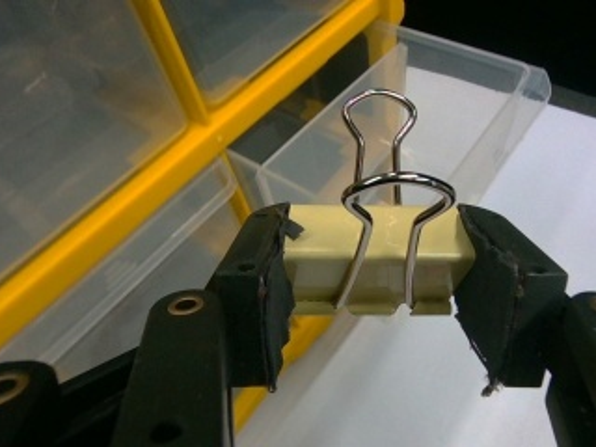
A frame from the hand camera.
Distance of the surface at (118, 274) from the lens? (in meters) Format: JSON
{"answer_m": 0.149}
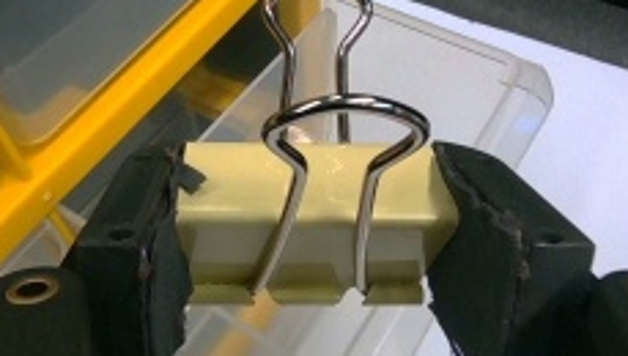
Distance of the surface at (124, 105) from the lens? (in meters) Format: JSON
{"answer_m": 0.158}
